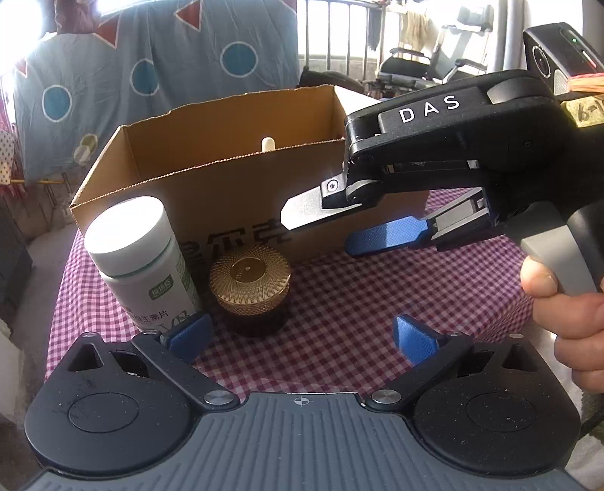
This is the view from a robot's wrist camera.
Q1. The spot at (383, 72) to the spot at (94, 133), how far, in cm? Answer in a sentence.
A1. The spot at (383, 72) and the spot at (94, 133) are 153.4 centimetres apart.

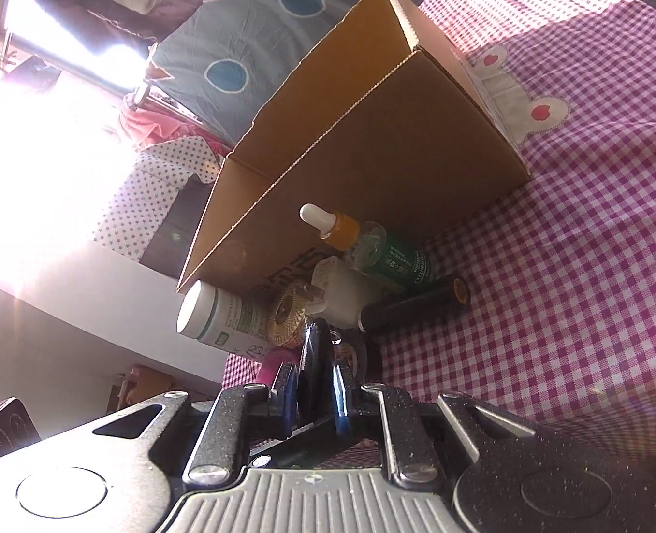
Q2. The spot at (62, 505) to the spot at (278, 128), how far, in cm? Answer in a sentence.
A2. The spot at (62, 505) and the spot at (278, 128) are 40.9 centimetres apart.

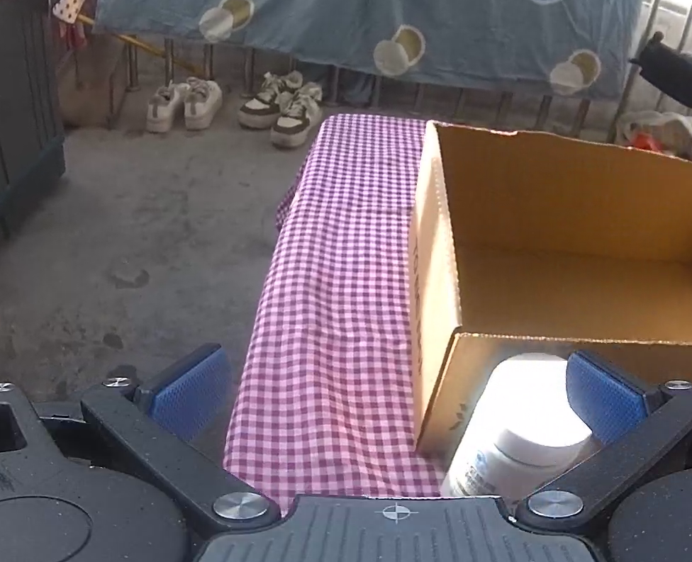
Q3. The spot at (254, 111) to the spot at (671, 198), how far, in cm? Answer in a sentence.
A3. The spot at (254, 111) and the spot at (671, 198) are 125.7 centimetres apart.

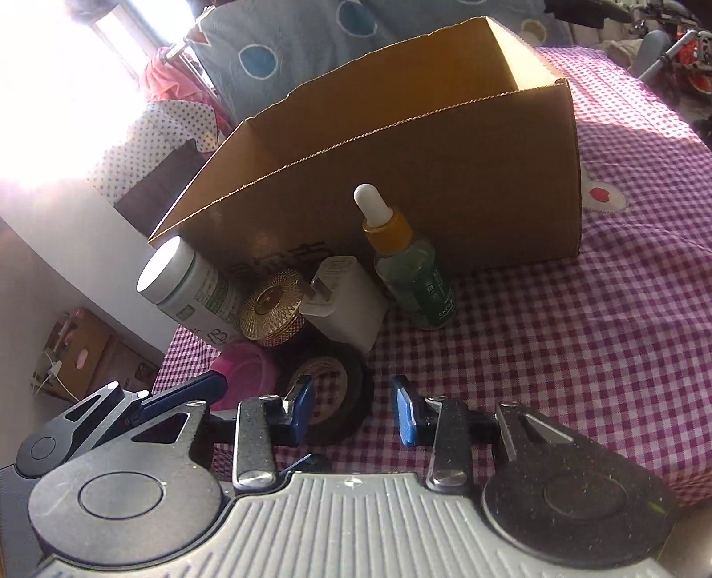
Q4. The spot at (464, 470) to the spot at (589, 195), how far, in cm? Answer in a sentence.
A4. The spot at (464, 470) and the spot at (589, 195) are 20.7 centimetres apart.

